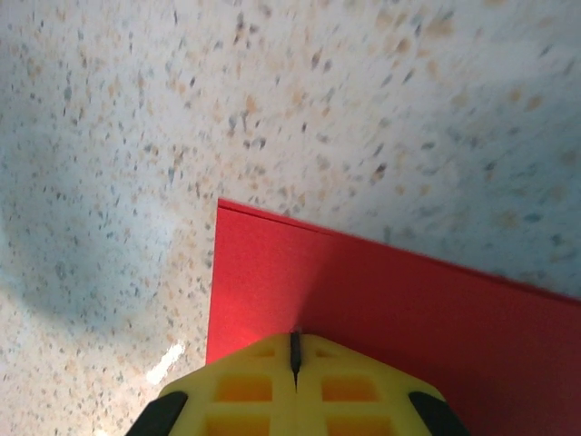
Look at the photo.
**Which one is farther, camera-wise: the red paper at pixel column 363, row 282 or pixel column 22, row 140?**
Pixel column 22, row 140

